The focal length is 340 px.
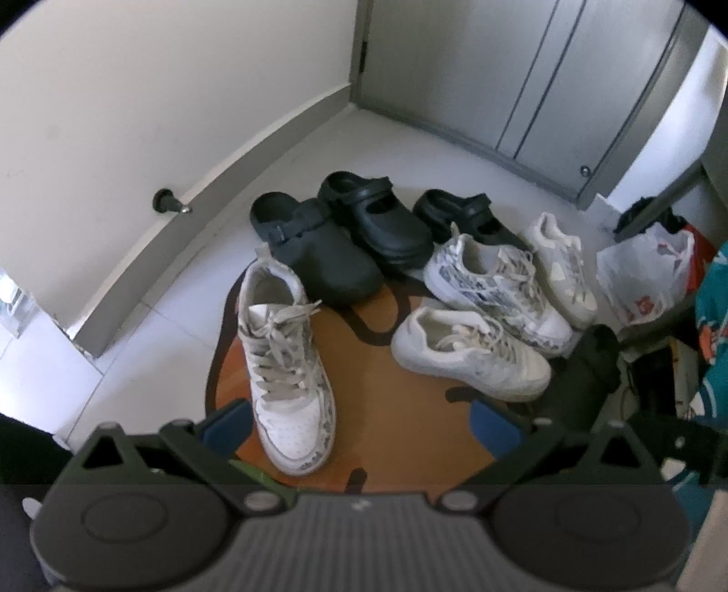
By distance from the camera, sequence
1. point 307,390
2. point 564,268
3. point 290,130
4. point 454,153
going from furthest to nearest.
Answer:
point 454,153
point 290,130
point 564,268
point 307,390

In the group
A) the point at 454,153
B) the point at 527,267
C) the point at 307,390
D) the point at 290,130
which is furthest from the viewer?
the point at 454,153

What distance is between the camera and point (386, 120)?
84.2 cm

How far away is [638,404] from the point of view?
51.6 cm

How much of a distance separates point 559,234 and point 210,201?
2.279ft

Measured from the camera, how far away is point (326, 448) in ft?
1.304

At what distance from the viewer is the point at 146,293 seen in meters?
0.501

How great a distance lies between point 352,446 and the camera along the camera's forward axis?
434 mm

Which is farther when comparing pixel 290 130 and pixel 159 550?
pixel 290 130

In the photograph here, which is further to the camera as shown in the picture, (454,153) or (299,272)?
(454,153)

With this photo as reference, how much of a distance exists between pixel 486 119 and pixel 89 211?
884 millimetres

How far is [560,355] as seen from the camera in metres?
0.543

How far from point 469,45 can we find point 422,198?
1.475 feet

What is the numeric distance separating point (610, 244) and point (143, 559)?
3.405ft

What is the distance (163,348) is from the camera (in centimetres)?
46.2

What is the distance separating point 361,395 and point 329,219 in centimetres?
26.9

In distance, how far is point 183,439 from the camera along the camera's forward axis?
79 millimetres

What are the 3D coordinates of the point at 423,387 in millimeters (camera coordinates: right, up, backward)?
(88, -100, -487)

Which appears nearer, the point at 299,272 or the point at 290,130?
the point at 299,272

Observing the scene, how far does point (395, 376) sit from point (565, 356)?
33.2cm

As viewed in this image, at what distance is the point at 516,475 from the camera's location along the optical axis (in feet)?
0.219

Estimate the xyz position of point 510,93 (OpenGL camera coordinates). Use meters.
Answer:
(0.358, 0.556, -0.634)

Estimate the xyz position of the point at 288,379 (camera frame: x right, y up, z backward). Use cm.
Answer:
(-9.1, -7.1, -39.4)
